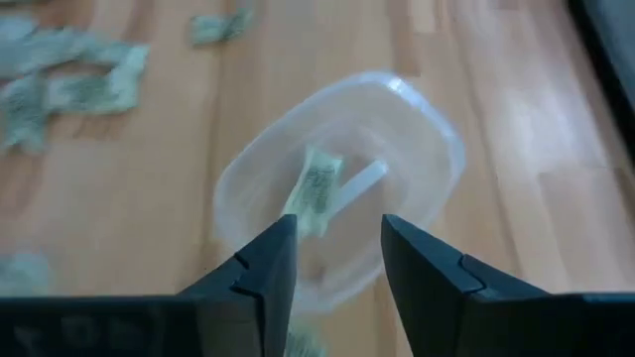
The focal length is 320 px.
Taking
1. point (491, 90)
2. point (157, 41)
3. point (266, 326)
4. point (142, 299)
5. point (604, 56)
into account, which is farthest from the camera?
point (604, 56)

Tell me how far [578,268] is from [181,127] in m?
0.30

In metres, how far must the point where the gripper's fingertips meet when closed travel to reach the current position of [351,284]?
0.10

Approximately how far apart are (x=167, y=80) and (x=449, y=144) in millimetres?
199

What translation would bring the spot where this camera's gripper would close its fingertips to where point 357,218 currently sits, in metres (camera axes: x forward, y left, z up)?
(0.107, -0.018, -0.009)

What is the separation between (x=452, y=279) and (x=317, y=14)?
27.2cm

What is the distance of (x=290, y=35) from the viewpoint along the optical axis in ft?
0.88

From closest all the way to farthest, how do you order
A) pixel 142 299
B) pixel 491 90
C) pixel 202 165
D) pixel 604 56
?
pixel 142 299, pixel 202 165, pixel 491 90, pixel 604 56

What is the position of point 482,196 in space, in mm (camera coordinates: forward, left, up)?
(239, -125, -14)

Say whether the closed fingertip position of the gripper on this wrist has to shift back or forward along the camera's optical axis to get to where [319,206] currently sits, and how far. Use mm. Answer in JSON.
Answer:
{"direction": "forward", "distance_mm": 98}

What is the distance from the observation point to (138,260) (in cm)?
18.5

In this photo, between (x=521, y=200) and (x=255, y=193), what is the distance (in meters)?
0.20

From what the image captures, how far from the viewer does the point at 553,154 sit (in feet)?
0.87

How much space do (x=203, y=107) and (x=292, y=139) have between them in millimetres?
68

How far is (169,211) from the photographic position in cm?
19.8

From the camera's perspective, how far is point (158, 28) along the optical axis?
0.816 feet

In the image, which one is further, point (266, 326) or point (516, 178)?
point (516, 178)

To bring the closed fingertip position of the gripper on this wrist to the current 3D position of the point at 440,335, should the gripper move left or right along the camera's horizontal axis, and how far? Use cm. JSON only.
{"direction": "right", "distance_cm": 1.7}

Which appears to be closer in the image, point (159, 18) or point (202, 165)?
point (202, 165)

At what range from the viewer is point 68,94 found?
0.684 ft

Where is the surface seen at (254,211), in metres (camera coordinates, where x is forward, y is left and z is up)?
(0.206, 0.038, -0.022)

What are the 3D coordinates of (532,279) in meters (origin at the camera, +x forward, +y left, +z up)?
(0.220, -0.150, -0.070)

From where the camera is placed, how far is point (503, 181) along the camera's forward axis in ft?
0.81

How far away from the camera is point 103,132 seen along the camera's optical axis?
0.21 metres

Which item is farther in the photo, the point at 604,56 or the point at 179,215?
the point at 604,56

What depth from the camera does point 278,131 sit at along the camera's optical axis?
18.3 centimetres

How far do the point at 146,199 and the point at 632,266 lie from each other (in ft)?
1.13
